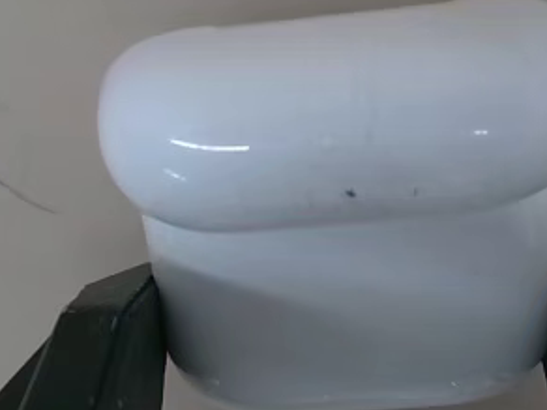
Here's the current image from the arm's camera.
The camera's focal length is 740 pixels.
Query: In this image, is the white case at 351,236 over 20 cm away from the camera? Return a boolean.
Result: False
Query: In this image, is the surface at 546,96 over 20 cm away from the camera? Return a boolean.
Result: False
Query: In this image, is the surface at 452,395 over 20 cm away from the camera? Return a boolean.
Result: False
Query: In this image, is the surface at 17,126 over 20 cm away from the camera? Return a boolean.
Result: False
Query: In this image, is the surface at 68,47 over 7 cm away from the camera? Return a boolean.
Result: True
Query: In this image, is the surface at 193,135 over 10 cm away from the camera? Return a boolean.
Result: False
